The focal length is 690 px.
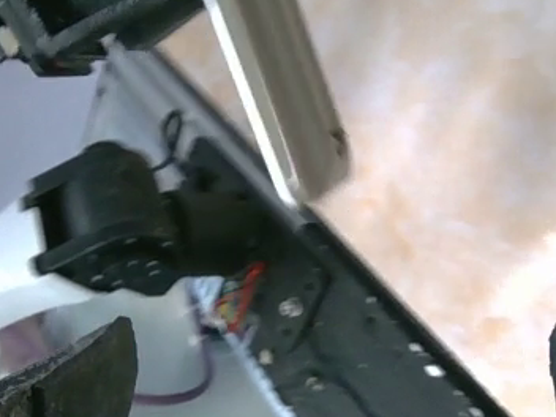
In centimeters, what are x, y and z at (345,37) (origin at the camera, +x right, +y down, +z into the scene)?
(4.5, -11.2, 45.0)

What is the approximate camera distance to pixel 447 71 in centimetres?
38.1

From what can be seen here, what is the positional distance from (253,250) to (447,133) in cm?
18.3

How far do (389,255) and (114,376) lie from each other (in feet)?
0.97

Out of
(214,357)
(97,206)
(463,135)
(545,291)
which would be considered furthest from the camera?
(214,357)

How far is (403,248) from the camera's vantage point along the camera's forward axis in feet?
1.33

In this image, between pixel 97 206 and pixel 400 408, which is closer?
pixel 400 408

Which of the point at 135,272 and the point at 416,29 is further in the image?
the point at 135,272

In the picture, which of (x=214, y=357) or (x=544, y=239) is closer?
(x=544, y=239)

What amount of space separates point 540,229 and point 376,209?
117 millimetres

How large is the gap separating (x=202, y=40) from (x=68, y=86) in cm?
21.1

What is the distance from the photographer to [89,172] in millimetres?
437

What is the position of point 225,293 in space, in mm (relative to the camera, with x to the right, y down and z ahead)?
(-40, 66, 539)

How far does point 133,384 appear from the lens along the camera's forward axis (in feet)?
0.49

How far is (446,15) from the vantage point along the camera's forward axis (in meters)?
0.38

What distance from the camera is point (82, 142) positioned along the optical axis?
78.2cm

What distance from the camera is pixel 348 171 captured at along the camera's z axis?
0.27 m

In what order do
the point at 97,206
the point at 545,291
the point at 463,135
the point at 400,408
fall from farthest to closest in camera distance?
the point at 97,206 → the point at 400,408 → the point at 463,135 → the point at 545,291

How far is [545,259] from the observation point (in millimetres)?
326

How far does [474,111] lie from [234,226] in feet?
0.66

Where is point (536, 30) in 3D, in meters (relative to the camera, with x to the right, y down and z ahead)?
(0.130, -0.090, 0.335)

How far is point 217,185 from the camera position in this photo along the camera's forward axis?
55.1cm

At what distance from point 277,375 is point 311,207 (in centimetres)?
12.3
